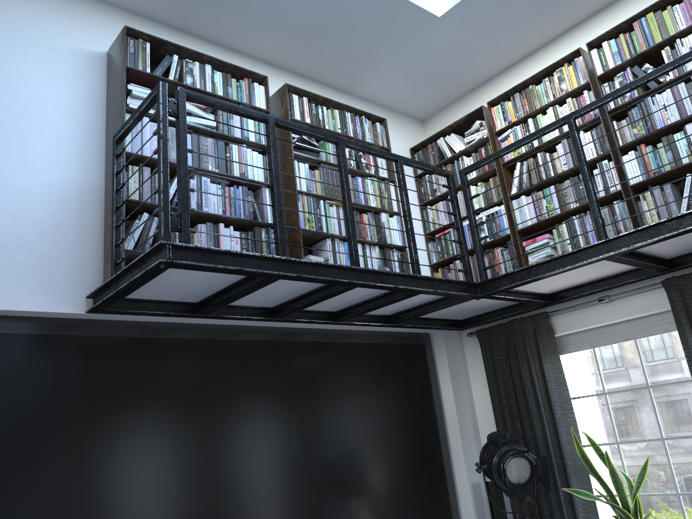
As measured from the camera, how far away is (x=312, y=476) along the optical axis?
393cm

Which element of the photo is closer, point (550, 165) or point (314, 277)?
point (314, 277)

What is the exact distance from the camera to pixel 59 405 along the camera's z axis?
3095 millimetres

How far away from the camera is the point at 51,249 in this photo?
3.21 meters

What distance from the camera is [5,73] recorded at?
336cm

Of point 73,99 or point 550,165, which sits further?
point 550,165

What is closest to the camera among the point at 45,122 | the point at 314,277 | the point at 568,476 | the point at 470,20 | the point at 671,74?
the point at 314,277

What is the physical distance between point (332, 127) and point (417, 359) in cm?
201

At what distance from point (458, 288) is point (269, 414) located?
58.0 inches

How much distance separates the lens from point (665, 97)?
391cm

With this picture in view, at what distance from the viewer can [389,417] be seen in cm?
453

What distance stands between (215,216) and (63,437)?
4.71ft

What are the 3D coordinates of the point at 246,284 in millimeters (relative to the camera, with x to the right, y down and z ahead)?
(-533, 266, 3224)

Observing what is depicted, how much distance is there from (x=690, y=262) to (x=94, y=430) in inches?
146

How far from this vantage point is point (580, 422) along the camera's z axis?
4476mm

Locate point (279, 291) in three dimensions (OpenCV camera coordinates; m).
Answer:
(-0.40, 0.33, 3.56)

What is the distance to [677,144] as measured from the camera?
382 cm

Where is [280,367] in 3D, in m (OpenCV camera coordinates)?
(-0.44, 0.89, 4.04)

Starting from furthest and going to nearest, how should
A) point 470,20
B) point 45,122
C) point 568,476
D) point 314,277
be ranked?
1. point 470,20
2. point 568,476
3. point 45,122
4. point 314,277

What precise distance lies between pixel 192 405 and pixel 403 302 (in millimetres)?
1579

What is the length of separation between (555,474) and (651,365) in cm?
103

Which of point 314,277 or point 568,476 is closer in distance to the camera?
point 314,277

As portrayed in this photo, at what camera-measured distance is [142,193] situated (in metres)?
3.38
